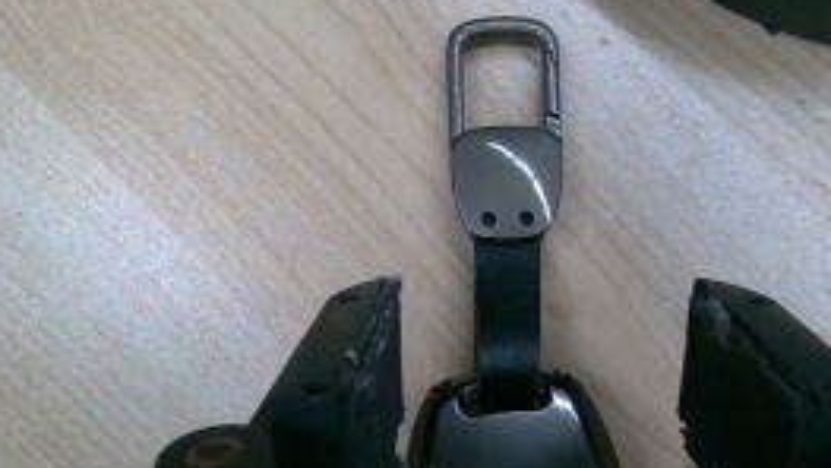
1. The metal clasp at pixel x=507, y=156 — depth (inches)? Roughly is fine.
Approx. 5 inches.
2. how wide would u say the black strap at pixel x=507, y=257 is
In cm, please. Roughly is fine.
Approx. 1 centimeter.
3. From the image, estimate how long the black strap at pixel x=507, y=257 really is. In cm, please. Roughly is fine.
Approx. 3 centimeters.
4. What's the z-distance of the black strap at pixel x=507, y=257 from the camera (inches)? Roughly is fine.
Approx. 5 inches.
